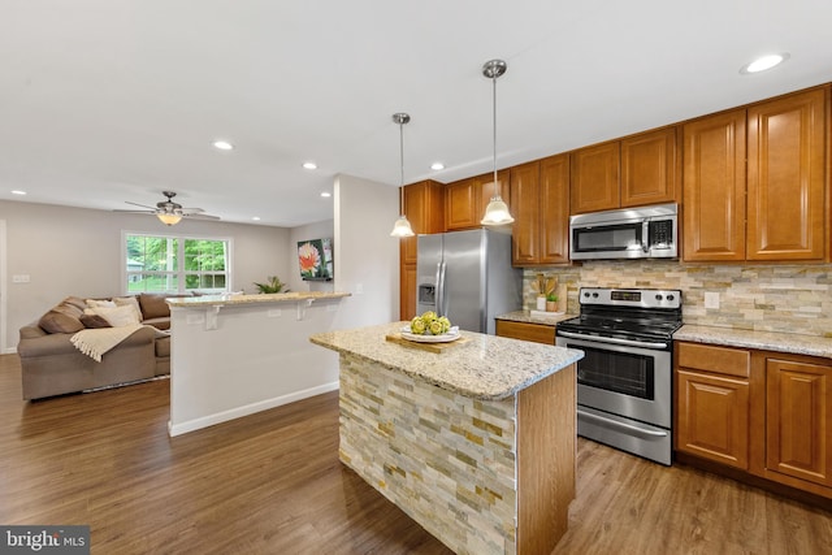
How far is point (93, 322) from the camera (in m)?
3.928
